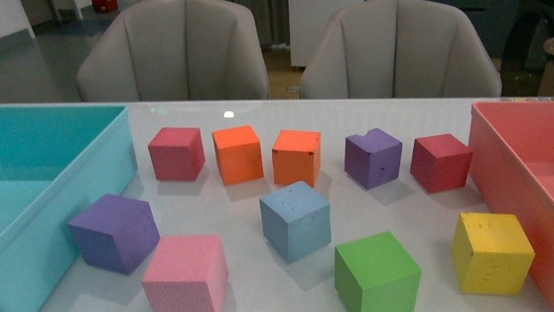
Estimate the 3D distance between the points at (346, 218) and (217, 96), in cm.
62.8
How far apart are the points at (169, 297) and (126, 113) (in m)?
0.305
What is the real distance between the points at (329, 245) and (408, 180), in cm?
19.4
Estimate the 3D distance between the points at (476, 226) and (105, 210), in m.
0.401
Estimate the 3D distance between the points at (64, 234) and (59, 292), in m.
0.062
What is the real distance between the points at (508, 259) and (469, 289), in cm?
5.3
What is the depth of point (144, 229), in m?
0.435
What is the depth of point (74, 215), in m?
0.417
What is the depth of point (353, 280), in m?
0.363
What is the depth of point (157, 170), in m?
0.575
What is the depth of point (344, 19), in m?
0.975
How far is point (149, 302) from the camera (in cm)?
36.4
